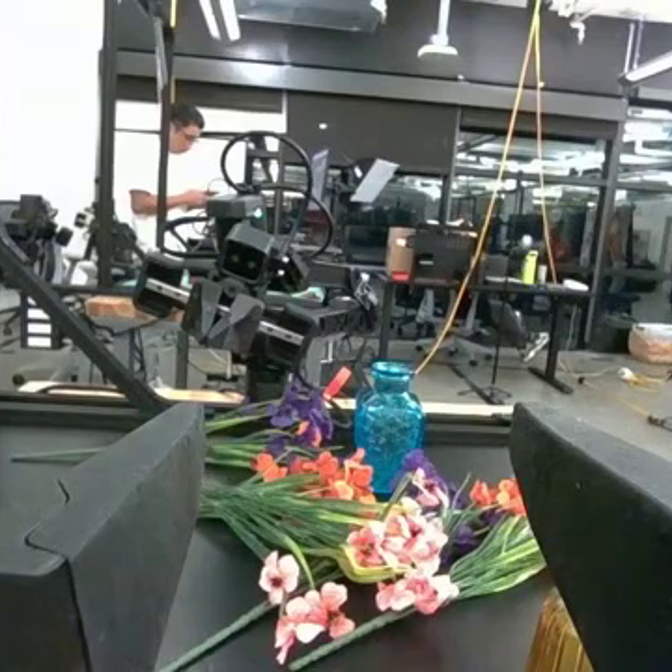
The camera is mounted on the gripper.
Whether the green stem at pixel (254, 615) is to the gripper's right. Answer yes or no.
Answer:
No.
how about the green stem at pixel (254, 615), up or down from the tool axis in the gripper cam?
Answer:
down
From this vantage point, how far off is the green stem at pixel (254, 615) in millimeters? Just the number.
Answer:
403
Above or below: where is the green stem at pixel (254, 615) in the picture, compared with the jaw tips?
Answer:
Below.
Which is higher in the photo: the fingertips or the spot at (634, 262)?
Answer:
The spot at (634, 262).
